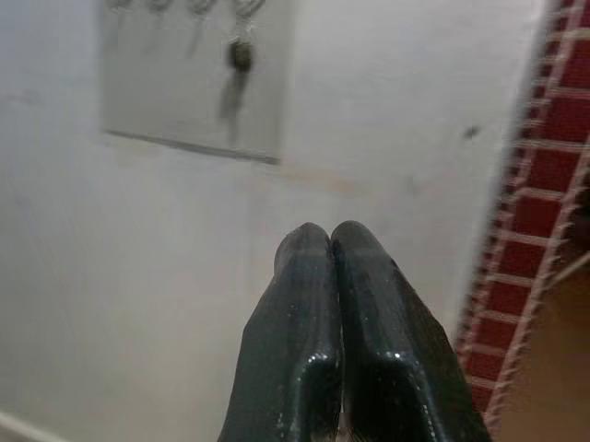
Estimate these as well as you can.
Input: Give me the direct distance from the blurred key @ (240, 57) to pixel (253, 233).
a. 355 millimeters
b. 170 millimeters
c. 246 millimeters
Output: c. 246 millimeters
Input: Give me the direct distance from pixel (263, 301) to pixel (116, 124).
a. 861 millimeters
b. 581 millimeters
c. 1275 millimeters
d. 1889 millimeters
Output: b. 581 millimeters
Input: Give me the direct distance from pixel (560, 32) to pixel (232, 203).
a. 304 millimeters
b. 446 millimeters
Output: b. 446 millimeters
Input: Give me the direct distance from pixel (413, 107) to pixel (488, 258).
a. 429 millimeters
b. 213 millimeters
c. 302 millimeters
d. 608 millimeters
Output: b. 213 millimeters
Input: What distance is the blurred key @ (240, 57) from the camera at?
a. 485 millimeters
b. 317 millimeters
Output: a. 485 millimeters
